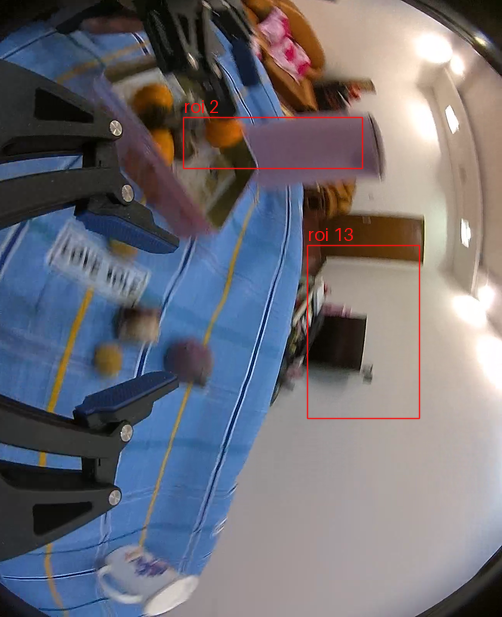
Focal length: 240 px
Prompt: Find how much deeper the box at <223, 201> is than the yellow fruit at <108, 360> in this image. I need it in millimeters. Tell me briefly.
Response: By about 103 millimetres.

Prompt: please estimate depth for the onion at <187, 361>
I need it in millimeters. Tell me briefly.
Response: About 227 millimetres.

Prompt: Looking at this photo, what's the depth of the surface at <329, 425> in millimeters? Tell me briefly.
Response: 1285 millimetres.

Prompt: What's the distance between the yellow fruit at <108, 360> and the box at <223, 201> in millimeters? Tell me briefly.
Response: ~220 millimetres

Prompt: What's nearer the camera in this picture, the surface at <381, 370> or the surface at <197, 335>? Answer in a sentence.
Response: The nearer one is the surface at <197, 335>.

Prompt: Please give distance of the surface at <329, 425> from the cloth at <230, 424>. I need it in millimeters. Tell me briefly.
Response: About 1279 millimetres.

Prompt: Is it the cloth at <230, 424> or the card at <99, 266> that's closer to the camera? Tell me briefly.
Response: Looks like the card.

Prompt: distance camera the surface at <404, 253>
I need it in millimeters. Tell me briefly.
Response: Depth: 3401 millimetres.

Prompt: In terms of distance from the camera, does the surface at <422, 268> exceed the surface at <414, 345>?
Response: yes

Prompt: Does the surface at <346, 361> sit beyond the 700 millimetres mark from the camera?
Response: yes

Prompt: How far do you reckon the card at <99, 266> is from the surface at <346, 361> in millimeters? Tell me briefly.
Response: About 1746 millimetres, straight-line.

